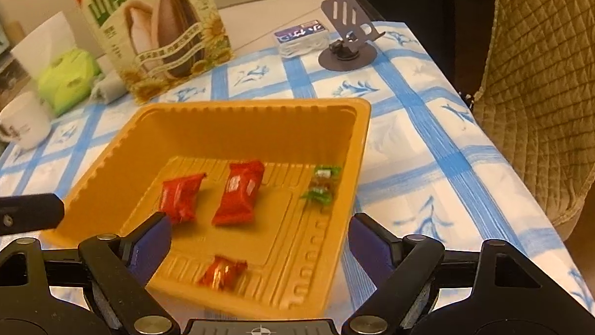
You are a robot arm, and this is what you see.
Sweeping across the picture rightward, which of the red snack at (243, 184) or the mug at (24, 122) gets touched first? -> The mug
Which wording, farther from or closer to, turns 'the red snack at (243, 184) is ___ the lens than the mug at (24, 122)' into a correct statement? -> Closer to
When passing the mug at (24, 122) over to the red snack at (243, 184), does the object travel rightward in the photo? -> Yes
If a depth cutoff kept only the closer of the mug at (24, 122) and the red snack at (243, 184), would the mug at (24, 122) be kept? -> No
